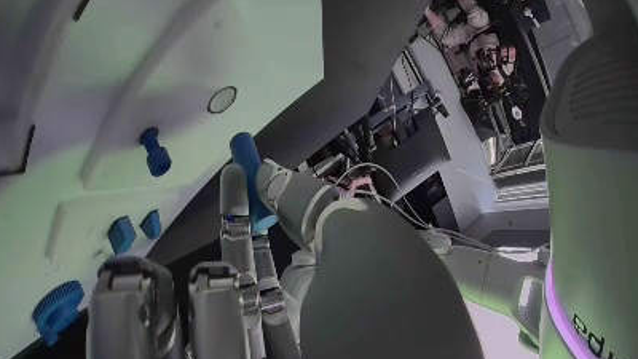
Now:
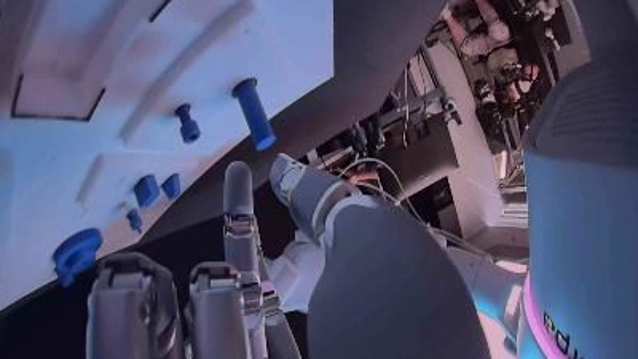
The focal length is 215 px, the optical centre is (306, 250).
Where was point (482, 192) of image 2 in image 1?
[474, 180]
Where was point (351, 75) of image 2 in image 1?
[341, 76]
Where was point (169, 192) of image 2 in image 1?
[149, 231]
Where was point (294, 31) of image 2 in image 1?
[277, 24]
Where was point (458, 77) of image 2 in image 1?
[441, 69]
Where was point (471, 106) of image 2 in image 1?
[456, 96]
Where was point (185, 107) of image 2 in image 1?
[151, 132]
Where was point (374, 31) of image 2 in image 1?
[364, 23]
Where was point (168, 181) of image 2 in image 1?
[146, 219]
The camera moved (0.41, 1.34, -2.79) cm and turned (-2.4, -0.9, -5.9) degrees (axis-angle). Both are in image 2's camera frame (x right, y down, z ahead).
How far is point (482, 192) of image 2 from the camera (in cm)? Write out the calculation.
Match in image 1: (474, 180)
Lens distortion: too large to triangulate
Depth: about 256.7 cm
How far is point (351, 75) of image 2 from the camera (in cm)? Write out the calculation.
Match in image 1: (341, 76)
Lens distortion: too large to triangulate
Depth: about 26.4 cm
